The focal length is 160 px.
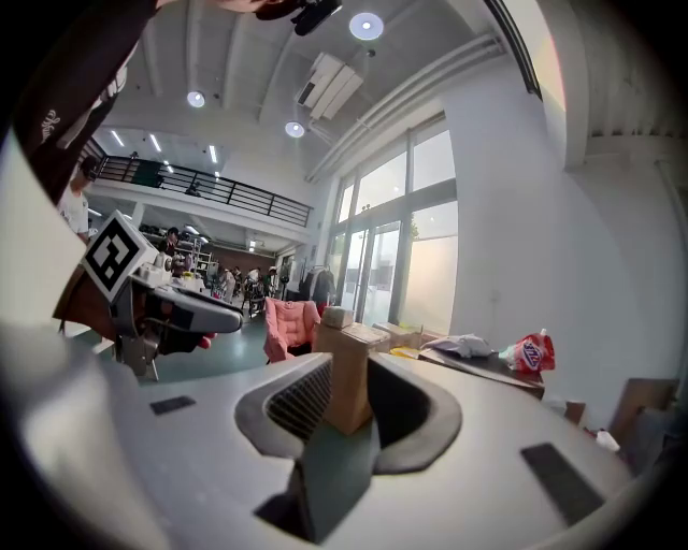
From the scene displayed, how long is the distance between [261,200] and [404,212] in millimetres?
3888

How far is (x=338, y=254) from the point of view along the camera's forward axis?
3.859 meters

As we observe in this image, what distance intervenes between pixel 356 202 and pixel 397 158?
4.382ft

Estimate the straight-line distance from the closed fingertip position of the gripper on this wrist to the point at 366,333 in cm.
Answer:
114.3

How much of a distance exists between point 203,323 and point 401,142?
408.1cm

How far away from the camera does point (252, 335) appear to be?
2318 millimetres

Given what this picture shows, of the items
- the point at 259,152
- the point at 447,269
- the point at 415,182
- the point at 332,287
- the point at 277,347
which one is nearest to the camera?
the point at 277,347

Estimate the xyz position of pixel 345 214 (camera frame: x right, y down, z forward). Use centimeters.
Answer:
(-10.6, -148.5, 394.8)

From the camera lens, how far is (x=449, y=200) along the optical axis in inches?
73.91

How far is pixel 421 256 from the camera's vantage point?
85.17 inches

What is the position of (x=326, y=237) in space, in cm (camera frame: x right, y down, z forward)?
(-62.9, -93.8, 423.8)

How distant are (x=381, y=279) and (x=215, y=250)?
19.267 ft

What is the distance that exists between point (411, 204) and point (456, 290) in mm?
1587

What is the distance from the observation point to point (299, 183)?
466.3cm

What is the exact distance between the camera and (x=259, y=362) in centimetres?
164.3

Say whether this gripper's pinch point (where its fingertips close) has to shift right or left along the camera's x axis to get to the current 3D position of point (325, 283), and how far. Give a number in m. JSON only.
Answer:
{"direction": "left", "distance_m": 0.496}

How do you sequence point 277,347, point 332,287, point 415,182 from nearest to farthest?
1. point 277,347
2. point 415,182
3. point 332,287

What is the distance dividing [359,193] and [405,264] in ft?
7.411

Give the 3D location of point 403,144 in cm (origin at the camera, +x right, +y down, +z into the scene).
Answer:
(110.6, -264.9, 272.6)

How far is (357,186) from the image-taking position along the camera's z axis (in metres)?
3.723

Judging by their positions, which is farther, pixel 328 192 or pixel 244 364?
pixel 328 192

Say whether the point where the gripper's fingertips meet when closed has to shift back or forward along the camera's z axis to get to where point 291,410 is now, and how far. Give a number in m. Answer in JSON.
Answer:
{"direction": "back", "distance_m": 0.038}

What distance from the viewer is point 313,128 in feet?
10.932

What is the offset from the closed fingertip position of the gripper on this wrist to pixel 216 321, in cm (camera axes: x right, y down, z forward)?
(-13.5, -0.1, 3.3)

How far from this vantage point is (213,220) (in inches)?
148.96

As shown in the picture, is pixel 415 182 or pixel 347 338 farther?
pixel 415 182

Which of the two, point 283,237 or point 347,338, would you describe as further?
point 283,237
